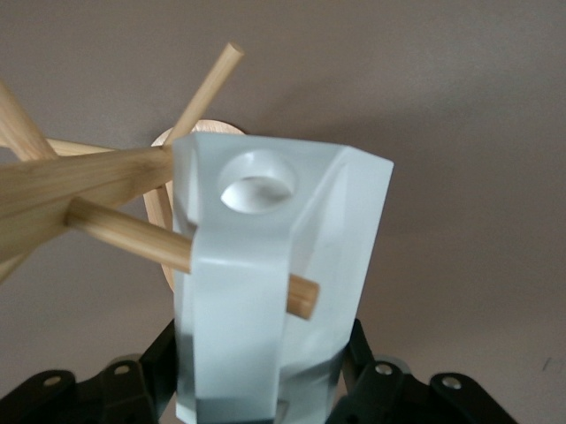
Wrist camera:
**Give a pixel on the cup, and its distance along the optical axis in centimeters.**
(265, 283), 9 cm

